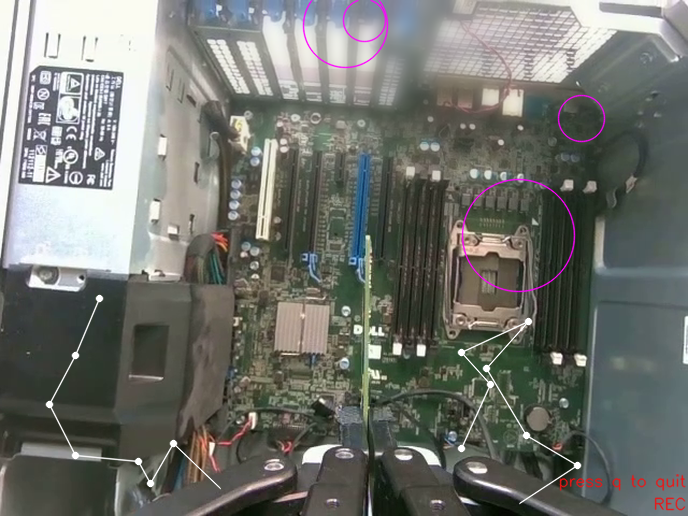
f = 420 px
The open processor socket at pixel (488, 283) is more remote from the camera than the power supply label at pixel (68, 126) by 14 cm.
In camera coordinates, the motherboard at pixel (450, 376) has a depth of 36 cm.
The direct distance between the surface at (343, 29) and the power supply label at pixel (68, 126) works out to 17 cm.
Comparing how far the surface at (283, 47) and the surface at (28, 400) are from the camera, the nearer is the surface at (28, 400).
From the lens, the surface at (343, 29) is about 26 cm away.
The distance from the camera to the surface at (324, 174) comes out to 37 cm.
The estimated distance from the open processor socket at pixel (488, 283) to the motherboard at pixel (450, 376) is 9 cm.
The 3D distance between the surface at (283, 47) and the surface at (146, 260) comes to 17 cm.
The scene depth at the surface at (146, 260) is 24 cm.
